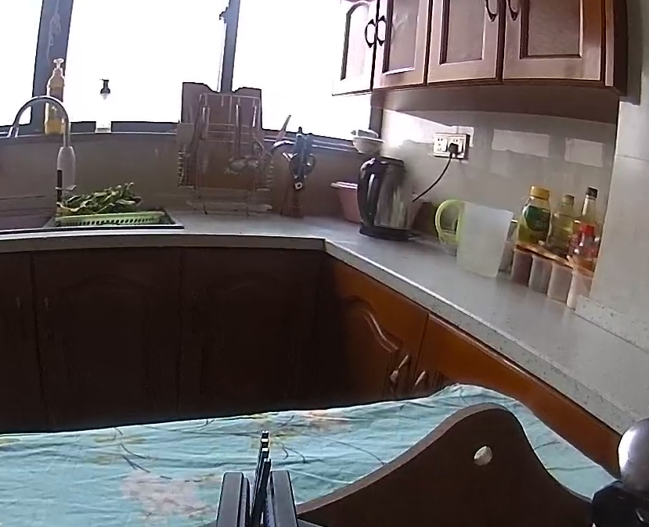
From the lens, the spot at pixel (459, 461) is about 159 mm away.
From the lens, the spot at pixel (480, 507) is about 166 mm away.
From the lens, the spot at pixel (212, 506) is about 292 mm away.
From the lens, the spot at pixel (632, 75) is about 887 mm away.
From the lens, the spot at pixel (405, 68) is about 1611 mm away.
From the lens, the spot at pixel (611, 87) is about 929 mm away.
